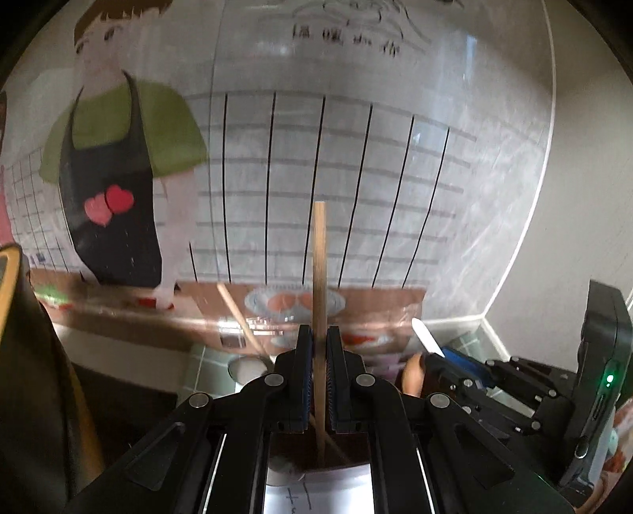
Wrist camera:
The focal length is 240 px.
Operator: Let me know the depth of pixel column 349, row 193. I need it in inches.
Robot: 8.5in
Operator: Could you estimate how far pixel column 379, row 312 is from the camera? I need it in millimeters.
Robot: 301mm
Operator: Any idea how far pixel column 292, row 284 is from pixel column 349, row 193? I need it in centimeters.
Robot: 11.3cm
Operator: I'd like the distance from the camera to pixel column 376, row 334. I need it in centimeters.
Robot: 30.8cm
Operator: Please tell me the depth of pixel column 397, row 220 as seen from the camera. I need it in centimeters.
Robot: 23.3cm
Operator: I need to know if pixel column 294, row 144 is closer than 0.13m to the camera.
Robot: no
